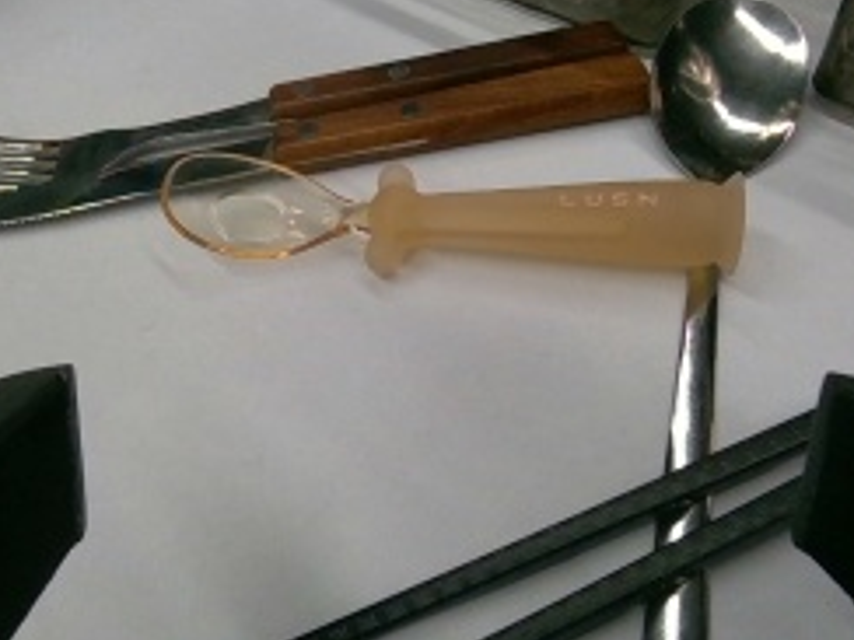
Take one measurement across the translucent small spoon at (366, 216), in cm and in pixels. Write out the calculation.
Real size ~ 13.8 cm
Opposite edges: (161, 208), (742, 233)
Apparent size = sqrt((742 - 161)**2 + (233 - 208)**2) = 582 px
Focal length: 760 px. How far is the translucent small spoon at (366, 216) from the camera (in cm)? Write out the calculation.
Distance from the camera = focal length * real size / apparent size = 760 * 13.8 / 582 = 18.0 cm
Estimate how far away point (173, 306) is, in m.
0.179
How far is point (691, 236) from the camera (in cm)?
15.4
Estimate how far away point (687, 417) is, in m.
0.141
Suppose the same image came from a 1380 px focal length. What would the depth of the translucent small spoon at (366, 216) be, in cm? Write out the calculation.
Distance from the camera = focal length * real size / apparent size = 1380 * 13.8 / 582 = 32.7 cm
